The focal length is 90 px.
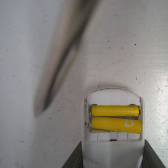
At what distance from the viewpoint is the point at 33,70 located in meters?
0.123

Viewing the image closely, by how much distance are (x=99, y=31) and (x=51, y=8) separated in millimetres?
54

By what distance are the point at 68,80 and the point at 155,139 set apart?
0.106 metres

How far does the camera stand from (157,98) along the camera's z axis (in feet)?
0.250

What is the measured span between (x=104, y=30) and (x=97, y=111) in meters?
0.075

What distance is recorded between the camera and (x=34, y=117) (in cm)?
12.3

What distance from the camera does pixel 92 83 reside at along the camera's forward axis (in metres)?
0.100

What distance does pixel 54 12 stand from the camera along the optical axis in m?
0.114

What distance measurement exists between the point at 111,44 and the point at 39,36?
3.06 inches

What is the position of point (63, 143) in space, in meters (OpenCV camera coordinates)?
(-0.021, 0.062, 0.111)

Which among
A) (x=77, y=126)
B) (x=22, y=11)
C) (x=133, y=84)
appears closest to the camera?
(x=133, y=84)

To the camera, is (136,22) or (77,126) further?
(77,126)

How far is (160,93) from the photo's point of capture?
0.075 m

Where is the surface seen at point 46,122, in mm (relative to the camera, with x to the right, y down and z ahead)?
(-40, 41, 118)

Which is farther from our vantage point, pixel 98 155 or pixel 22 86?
pixel 22 86

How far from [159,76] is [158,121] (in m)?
0.041

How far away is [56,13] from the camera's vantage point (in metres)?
0.114

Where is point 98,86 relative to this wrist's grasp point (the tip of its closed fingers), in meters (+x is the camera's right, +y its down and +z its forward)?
(-0.009, -0.055, 0.011)

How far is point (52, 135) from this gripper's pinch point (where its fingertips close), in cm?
6.6

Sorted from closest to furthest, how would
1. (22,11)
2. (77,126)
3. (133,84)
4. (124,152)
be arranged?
(124,152), (133,84), (77,126), (22,11)

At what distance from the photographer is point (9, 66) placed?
0.134 m

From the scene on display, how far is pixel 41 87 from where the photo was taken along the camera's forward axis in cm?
12.0

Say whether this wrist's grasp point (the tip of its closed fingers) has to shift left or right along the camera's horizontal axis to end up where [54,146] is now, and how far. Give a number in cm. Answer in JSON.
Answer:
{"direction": "left", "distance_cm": 5.7}

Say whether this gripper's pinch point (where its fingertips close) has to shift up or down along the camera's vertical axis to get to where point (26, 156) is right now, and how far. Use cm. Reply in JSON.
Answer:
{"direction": "down", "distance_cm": 2.2}

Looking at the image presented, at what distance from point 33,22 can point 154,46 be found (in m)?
0.125

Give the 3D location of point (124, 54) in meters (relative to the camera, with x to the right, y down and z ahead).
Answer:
(0.040, -0.027, 0.088)
